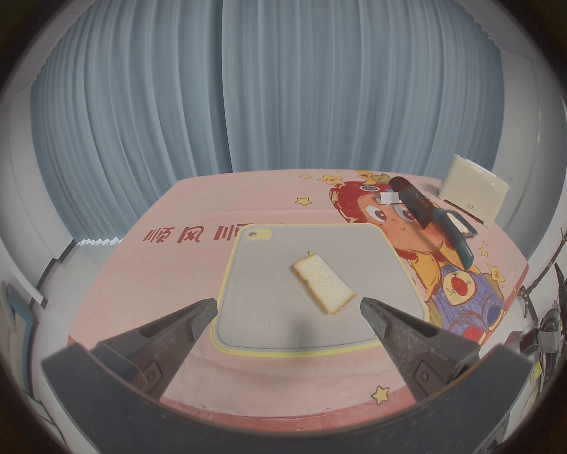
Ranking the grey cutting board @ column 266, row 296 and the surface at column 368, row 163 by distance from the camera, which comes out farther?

surface at column 368, row 163

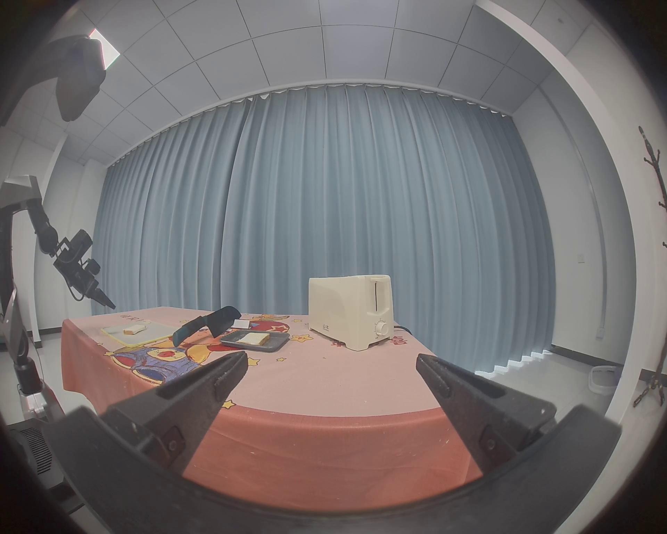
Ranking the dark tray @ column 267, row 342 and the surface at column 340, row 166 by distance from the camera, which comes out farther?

surface at column 340, row 166

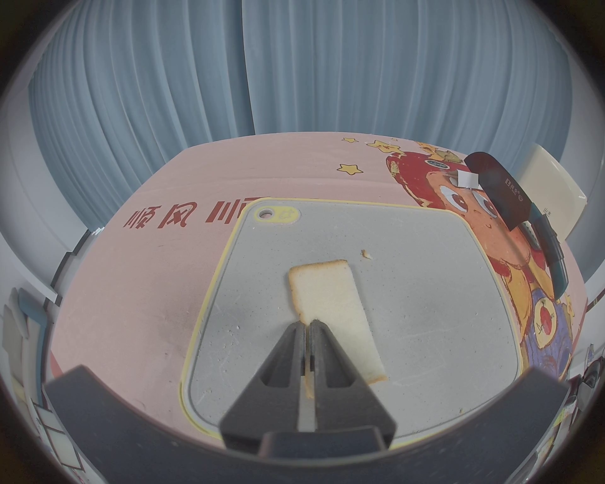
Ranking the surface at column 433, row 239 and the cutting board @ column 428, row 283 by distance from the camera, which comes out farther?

surface at column 433, row 239

